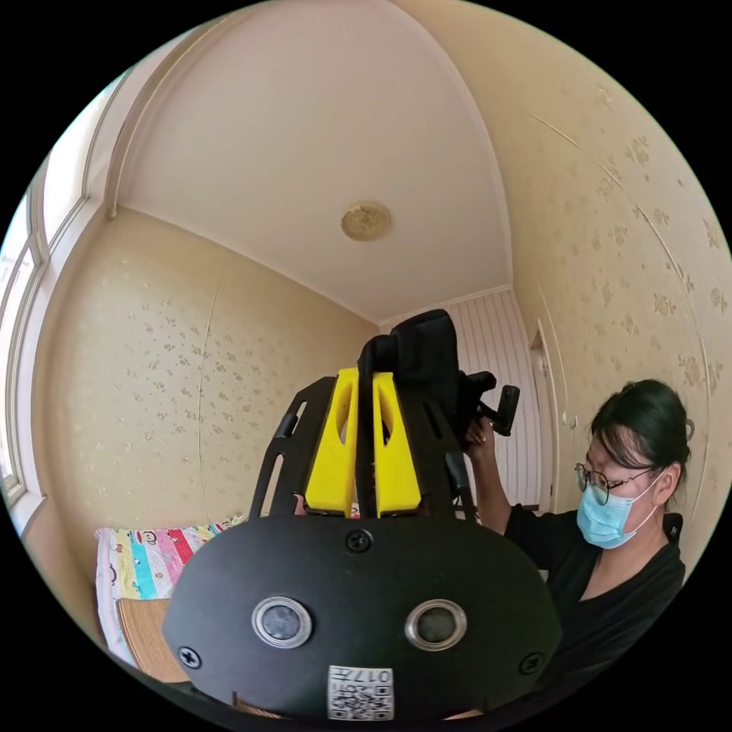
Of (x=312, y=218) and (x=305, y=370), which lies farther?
(x=305, y=370)

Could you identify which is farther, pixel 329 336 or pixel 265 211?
pixel 329 336

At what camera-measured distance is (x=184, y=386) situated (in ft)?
5.004

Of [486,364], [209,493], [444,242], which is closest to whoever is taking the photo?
[209,493]

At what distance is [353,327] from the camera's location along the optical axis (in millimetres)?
3518

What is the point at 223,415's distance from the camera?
70.50 inches

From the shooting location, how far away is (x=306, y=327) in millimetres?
2766

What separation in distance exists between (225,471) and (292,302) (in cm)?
214.4

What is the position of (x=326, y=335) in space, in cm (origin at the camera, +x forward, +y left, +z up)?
(303.6, 61.8, 57.5)

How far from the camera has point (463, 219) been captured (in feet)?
5.839

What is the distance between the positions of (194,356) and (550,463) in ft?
14.914

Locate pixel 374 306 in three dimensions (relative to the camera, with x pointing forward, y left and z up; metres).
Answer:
(3.418, -0.074, 1.128)

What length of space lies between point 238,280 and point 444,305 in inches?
123.07

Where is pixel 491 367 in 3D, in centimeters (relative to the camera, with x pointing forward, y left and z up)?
(291.7, -182.8, 10.6)

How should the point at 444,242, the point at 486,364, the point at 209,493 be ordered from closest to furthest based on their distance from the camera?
the point at 209,493 → the point at 444,242 → the point at 486,364

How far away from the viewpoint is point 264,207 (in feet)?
5.120

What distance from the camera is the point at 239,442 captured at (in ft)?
6.118

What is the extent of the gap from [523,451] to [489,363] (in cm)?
144.6

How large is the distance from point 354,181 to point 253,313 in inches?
68.03

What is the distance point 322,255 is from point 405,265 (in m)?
1.048

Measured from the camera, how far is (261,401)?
7.063 ft

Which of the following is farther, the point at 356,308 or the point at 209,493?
the point at 356,308

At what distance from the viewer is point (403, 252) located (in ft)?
7.501
